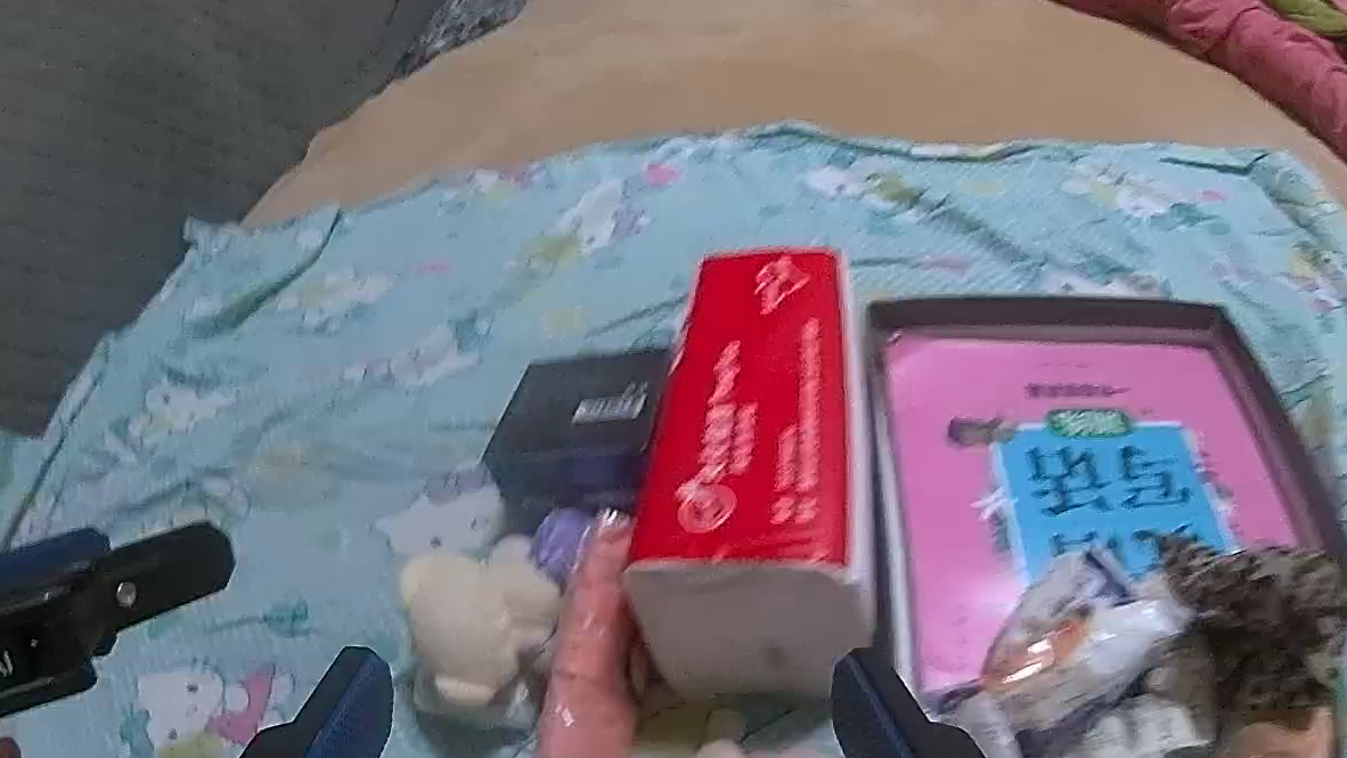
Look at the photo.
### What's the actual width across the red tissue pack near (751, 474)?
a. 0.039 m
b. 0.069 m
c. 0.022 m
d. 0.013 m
b. 0.069 m

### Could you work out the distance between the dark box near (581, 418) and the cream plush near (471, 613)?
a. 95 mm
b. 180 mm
a. 95 mm

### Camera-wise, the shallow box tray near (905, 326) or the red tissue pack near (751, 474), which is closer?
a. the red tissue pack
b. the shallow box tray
a. the red tissue pack

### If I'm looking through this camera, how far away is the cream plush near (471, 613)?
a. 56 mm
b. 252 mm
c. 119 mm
b. 252 mm

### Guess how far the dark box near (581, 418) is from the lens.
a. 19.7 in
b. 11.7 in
b. 11.7 in

